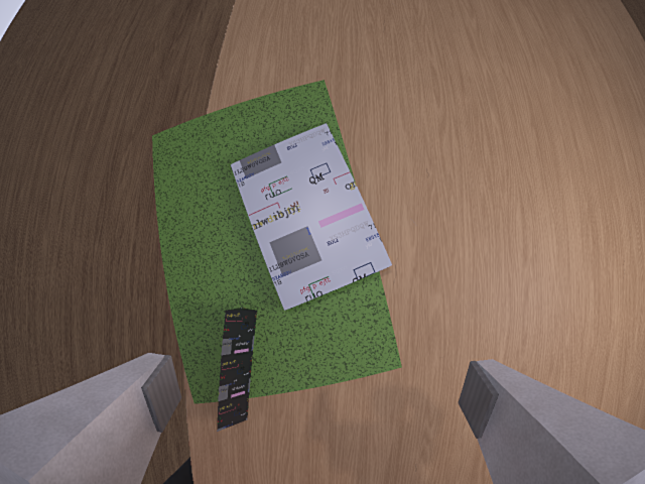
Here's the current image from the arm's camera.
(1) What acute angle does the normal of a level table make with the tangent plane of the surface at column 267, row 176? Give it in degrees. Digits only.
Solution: 90
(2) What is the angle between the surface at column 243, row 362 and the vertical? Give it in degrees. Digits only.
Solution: 22
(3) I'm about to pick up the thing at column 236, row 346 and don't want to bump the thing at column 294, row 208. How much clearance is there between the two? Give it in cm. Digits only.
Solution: 3.7
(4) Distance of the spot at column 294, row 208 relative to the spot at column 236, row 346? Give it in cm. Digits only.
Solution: 17.6
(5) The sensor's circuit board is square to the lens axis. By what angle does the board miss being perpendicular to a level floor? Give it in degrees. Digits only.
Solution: 81
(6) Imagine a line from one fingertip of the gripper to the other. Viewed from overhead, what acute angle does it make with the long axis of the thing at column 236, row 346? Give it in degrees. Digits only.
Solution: 84
